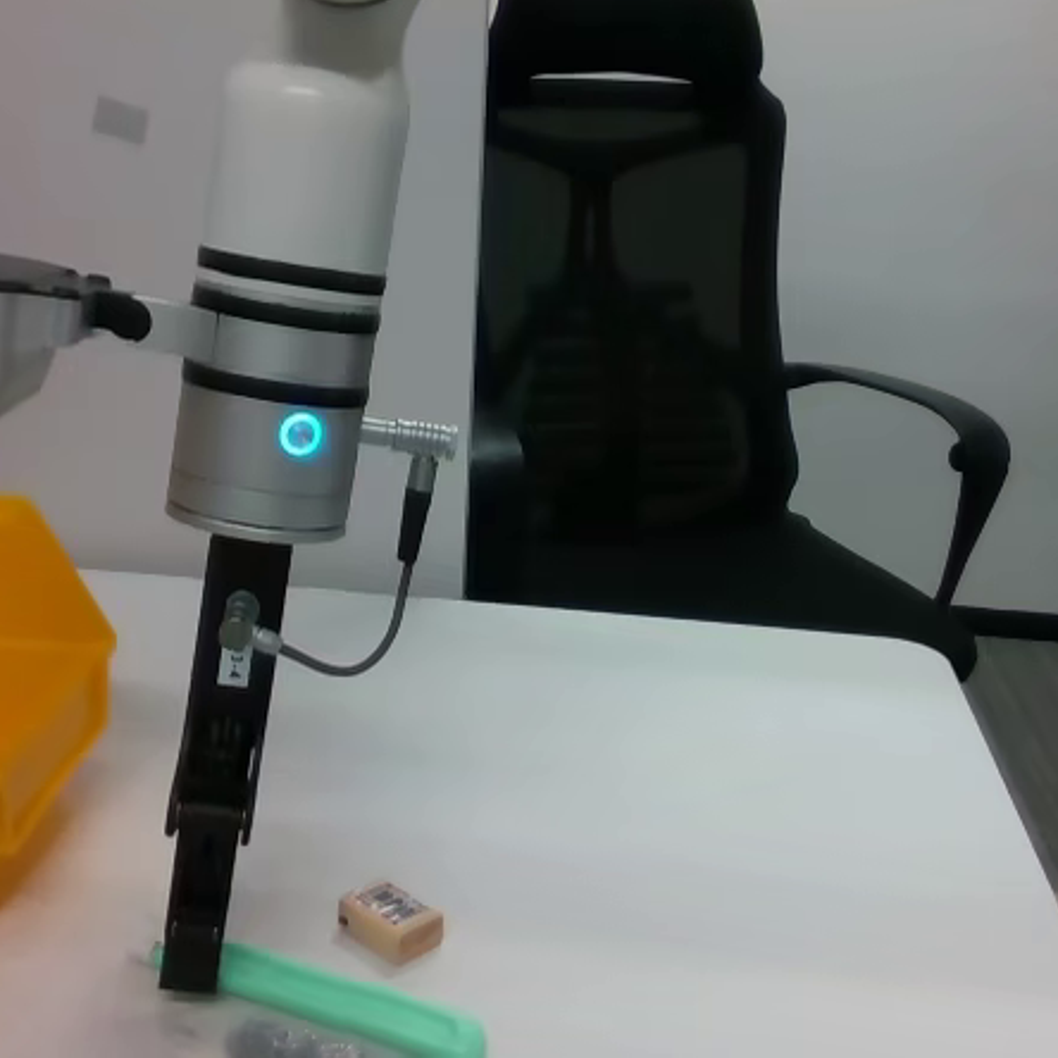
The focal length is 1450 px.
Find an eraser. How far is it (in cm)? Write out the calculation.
Position in the image: (391, 918)
Opposite edges: (346, 895), (431, 947)
Apparent span = √((431 - 346)² + (947 - 895)²) = 100 px
True span ≈ 3.5 cm
Depth = focal length × true span / apparent span = 1450 × 3.5 / 100 = 50.8 cm
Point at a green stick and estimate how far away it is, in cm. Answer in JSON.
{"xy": [346, 1006], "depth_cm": 46.0}
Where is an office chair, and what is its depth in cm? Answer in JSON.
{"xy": [689, 341], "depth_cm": 187.6}
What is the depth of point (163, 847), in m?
0.56
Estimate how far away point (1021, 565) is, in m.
2.74
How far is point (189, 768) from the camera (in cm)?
44.8
